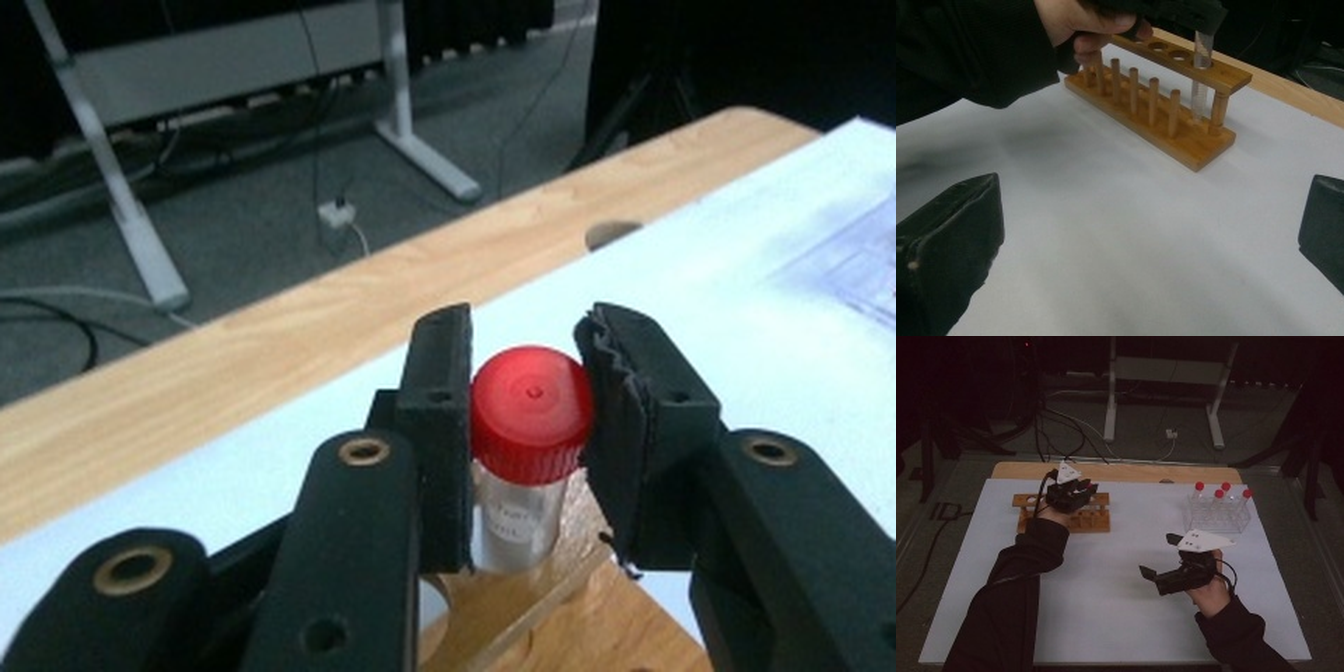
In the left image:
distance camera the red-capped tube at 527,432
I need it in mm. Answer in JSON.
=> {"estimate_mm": 81}
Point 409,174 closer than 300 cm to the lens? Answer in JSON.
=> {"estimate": true}
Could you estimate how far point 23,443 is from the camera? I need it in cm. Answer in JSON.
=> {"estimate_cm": 28.4}
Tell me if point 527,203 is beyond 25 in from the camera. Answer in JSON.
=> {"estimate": false}
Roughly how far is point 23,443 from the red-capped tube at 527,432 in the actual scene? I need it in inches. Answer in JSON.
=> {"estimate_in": 11.4}
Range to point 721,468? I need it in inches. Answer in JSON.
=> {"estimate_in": 2.6}
